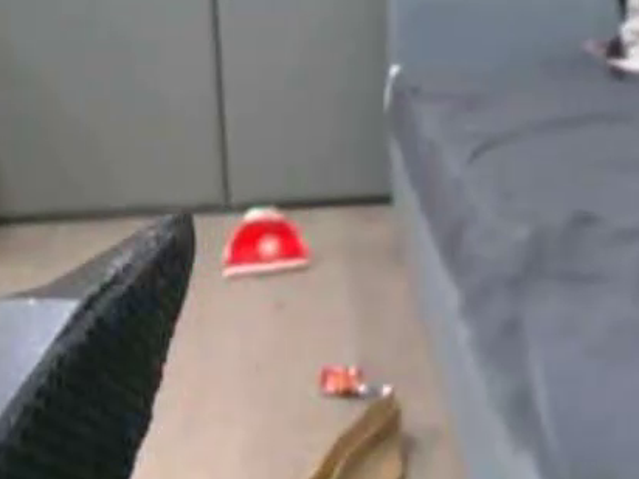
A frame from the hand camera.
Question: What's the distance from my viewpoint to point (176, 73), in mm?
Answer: Around 1847 millimeters

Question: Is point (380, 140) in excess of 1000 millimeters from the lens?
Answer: Yes

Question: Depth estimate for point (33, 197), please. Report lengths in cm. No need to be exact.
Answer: Around 191 centimeters

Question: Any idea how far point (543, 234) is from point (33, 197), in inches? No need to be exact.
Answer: Around 61 inches

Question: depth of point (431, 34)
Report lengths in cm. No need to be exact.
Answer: Around 163 centimeters

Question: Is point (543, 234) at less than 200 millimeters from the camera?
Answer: No

